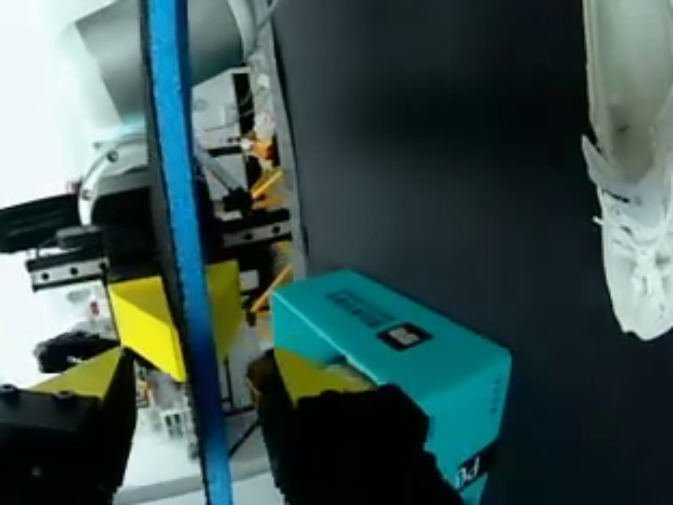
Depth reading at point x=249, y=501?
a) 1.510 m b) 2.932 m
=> b) 2.932 m
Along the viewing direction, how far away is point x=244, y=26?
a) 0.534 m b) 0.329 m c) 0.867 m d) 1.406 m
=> b) 0.329 m
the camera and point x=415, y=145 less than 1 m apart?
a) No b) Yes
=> b) Yes
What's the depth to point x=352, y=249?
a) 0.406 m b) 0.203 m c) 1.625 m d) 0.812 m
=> d) 0.812 m
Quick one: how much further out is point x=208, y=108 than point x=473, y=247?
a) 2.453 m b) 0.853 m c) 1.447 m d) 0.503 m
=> a) 2.453 m
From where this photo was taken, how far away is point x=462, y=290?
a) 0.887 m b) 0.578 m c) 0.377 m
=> b) 0.578 m
